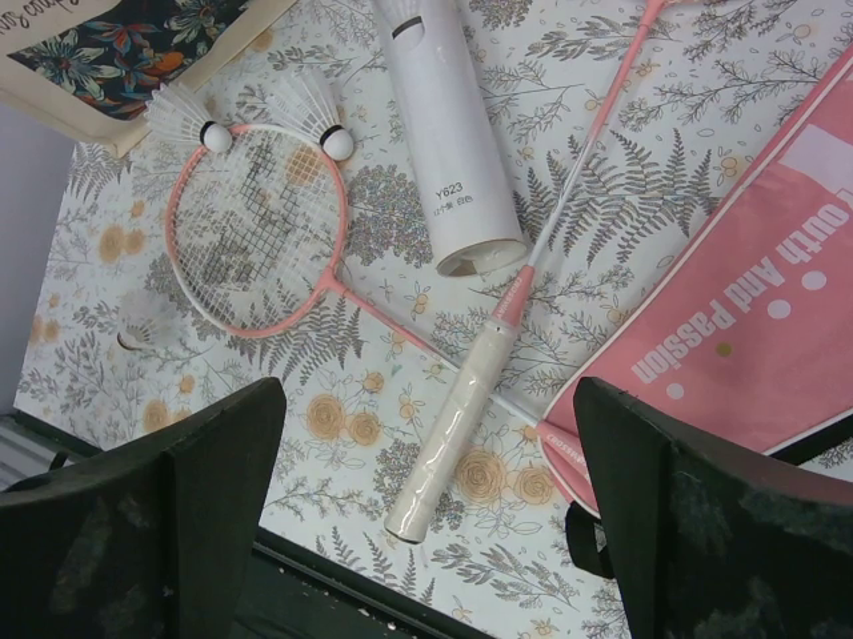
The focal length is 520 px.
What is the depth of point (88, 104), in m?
0.530
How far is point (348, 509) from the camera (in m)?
0.436
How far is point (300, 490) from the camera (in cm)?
45.7
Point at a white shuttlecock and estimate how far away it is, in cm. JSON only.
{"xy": [179, 119], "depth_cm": 51.0}
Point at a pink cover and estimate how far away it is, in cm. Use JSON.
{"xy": [739, 345], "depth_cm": 31.4}
